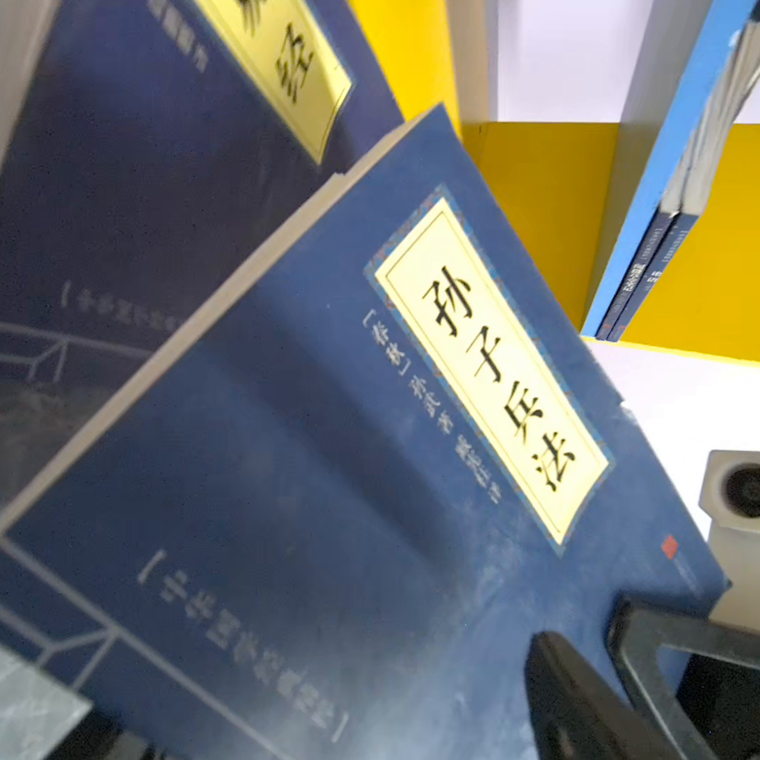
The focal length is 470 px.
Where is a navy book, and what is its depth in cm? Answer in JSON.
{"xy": [365, 487], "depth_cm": 9.5}
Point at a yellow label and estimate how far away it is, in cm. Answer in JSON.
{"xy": [445, 293], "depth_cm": 11.0}
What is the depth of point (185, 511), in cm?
7.1
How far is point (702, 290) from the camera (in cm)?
39.0
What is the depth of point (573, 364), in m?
0.14
